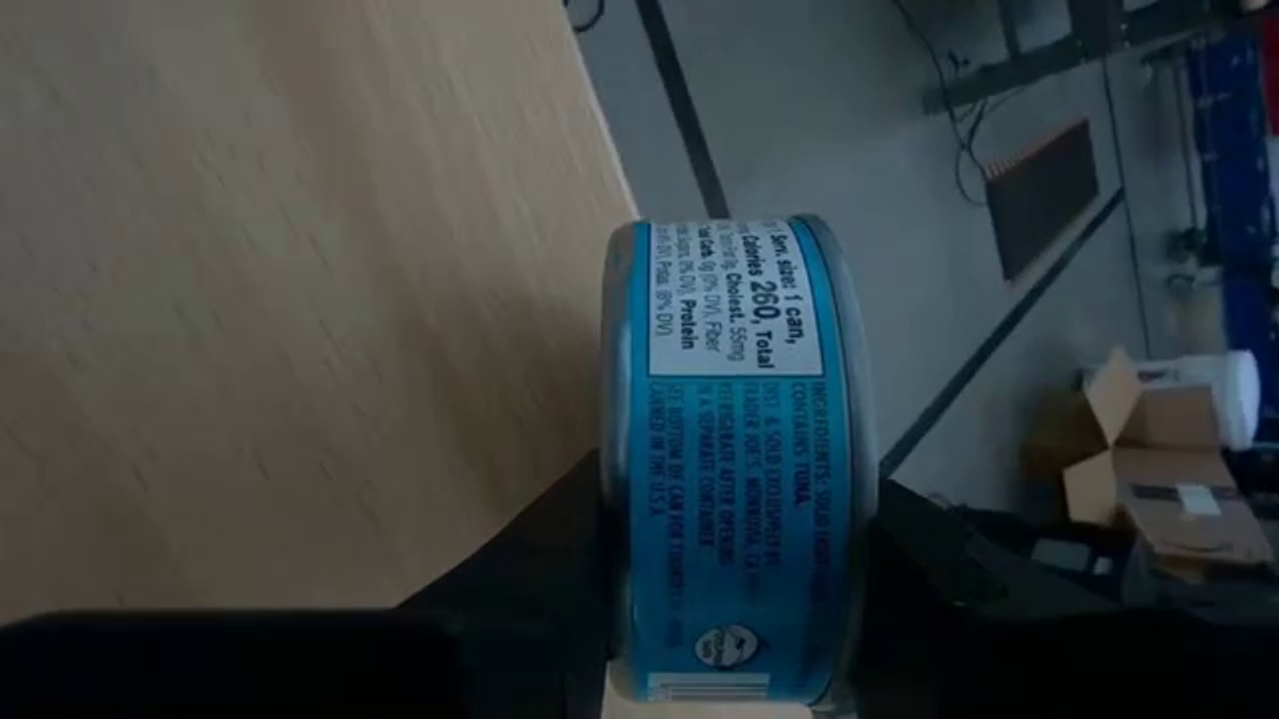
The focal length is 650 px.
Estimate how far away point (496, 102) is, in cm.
13.7
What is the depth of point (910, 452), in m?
1.870
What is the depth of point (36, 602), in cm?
8.8
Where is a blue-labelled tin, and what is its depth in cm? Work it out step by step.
Location: (738, 458)
Edges: (602, 467), (876, 467)
Span in the image = 876 - 602 = 274 px
Actual span ~ 3.4 cm
Depth = focal length * actual span / span in the image = 650 * 3.4 / 274 = 8.1 cm
